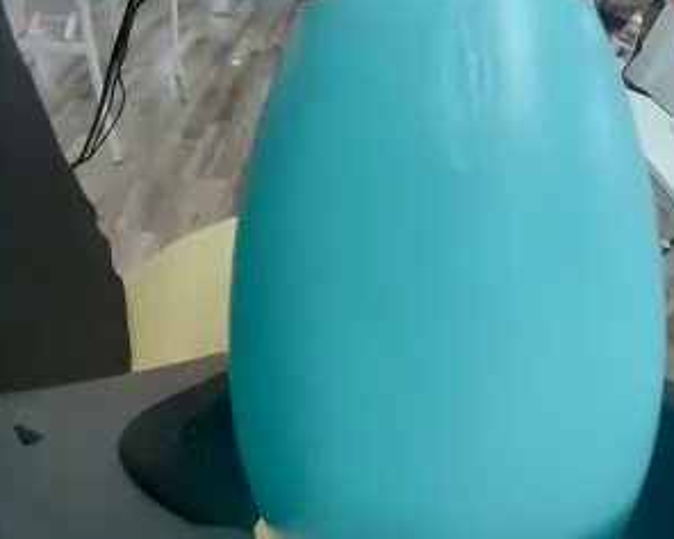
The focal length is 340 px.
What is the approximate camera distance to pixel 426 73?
0.263ft

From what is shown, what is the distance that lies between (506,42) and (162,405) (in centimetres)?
16.4

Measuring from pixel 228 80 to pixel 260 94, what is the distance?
28.0cm

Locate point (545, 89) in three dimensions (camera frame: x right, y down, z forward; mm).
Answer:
(54, -47, 72)

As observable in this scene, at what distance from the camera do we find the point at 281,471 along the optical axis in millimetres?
106

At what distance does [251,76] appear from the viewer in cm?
217.9

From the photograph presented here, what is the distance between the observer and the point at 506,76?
0.260 feet

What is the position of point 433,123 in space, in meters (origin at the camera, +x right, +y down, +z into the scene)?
(0.024, -0.038, 0.082)

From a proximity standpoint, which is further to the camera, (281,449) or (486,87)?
(281,449)

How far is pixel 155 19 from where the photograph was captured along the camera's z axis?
8.327 feet

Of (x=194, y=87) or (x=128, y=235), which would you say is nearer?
(x=128, y=235)

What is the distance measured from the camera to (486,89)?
0.076m

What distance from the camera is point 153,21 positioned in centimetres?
250.9

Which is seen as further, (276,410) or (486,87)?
(276,410)

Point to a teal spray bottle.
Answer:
[451,278]

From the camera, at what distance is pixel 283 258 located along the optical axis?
10.9cm

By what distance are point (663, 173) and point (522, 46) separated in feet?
3.531

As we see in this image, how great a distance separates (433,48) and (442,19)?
0.45 inches
